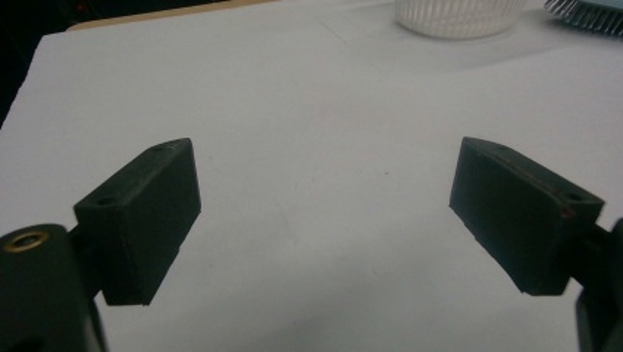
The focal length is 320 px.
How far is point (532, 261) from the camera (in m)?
0.074
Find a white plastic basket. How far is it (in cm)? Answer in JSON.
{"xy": [447, 18], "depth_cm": 28.9}
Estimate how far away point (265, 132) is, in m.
0.209
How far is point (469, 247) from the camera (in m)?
0.146
